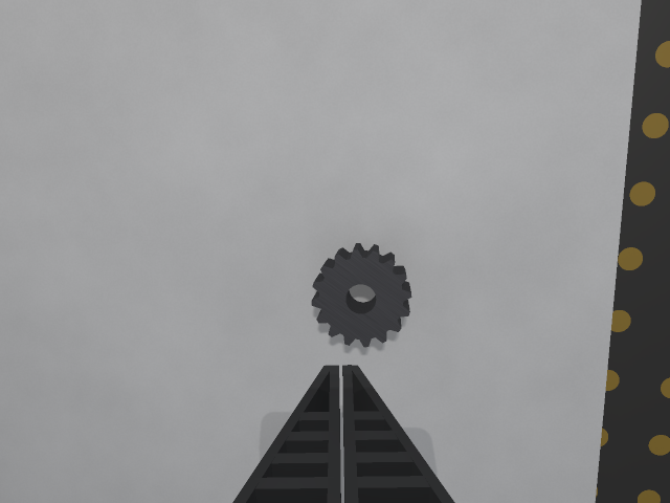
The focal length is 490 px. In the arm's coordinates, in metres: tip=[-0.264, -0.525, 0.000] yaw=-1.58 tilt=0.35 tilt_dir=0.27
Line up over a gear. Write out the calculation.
Gear: at (355, 311)
Going straight down, the gripper lands at: (363, 285)
Offset right in the picture: about -0.003 m
Offset up in the picture: about -0.007 m
Picture right, in the arm's axes = (cos(yaw), sin(yaw)) = (cos(-1.58), sin(-1.58)) = (-0.009, -1.000)
Picture up, in the arm's axes = (-sin(yaw), cos(yaw)) = (1.000, -0.009)
Move = offset right * picture right + offset up * picture up = -0.003 * (-0.009, -1.000) + (-0.007) * (1.000, -0.009) = (-0.007, 0.003) m
Target = tip + move = (-0.264, -0.525) + (-0.007, 0.003) = (-0.271, -0.522) m
Length of the move = sqrt((-0.007)^2 + 0.003^2) = 0.008 m
Already lined up (within 0.02 m)? 0.008 < 0.02, so yes
